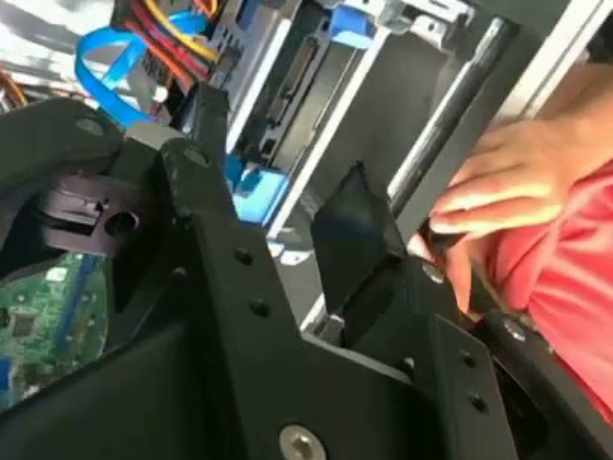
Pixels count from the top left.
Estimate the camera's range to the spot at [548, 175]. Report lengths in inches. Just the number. 20.4
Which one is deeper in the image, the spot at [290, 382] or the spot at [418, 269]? spot at [418, 269]
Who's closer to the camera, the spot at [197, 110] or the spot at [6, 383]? spot at [197, 110]
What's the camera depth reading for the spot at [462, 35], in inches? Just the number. 9.5
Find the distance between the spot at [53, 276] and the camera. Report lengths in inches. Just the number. 16.5
